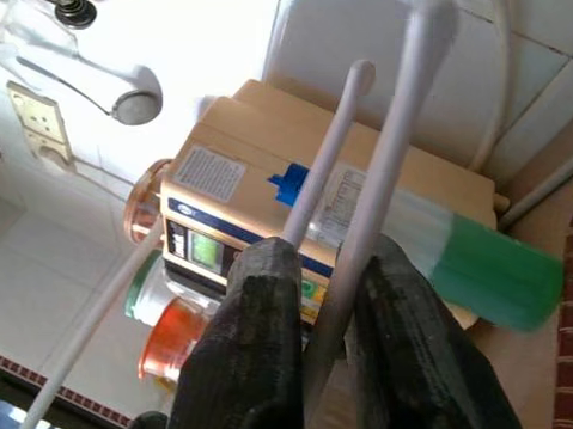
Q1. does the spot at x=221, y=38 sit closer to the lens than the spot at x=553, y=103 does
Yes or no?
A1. No.

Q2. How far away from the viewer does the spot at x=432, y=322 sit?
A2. 2.6 inches.

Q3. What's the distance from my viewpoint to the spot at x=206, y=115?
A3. 16.1 inches.

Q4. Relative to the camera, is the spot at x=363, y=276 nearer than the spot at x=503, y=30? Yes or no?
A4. Yes.

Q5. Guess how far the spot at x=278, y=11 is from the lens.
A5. 17.1 inches.

